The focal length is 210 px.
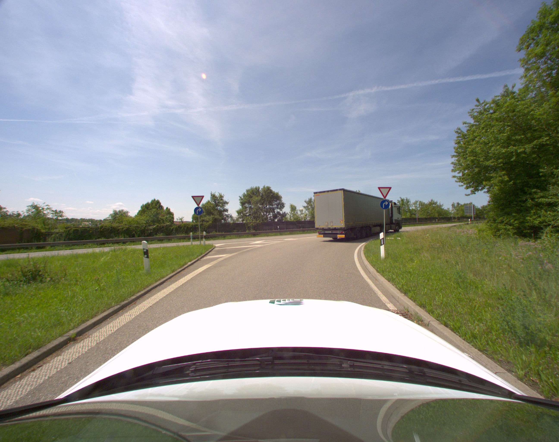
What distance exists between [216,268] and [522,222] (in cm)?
1624

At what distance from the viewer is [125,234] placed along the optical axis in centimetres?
2190

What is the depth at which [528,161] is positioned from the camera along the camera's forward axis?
12.4 meters

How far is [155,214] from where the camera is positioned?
29.3 m

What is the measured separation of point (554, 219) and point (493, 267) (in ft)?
30.9

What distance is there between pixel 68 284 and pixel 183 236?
1984 centimetres

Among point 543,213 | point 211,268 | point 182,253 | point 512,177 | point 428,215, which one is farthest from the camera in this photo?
point 428,215

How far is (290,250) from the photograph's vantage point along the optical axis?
11678 mm

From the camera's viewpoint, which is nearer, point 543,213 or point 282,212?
point 543,213

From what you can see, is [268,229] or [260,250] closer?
[260,250]

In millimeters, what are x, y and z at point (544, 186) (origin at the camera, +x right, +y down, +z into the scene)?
(13802, -1722, 11067)

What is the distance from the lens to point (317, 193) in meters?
16.4

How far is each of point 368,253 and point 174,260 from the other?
7.52 metres

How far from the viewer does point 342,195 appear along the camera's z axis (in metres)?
15.2

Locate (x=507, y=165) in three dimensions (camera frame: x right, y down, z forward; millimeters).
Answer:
(13944, -3326, 13025)

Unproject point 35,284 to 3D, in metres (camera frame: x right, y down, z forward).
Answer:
(-5.74, 1.48, 4.85)

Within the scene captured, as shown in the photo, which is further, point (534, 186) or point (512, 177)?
point (512, 177)

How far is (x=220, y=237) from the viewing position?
26.0 m

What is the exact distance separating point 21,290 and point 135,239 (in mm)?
19540

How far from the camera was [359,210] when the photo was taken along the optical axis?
17.7 meters

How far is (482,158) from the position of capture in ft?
40.8

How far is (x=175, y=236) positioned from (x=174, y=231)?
1.22 m

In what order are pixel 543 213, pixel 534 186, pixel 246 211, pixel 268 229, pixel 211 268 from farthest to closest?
pixel 246 211 → pixel 268 229 → pixel 534 186 → pixel 543 213 → pixel 211 268
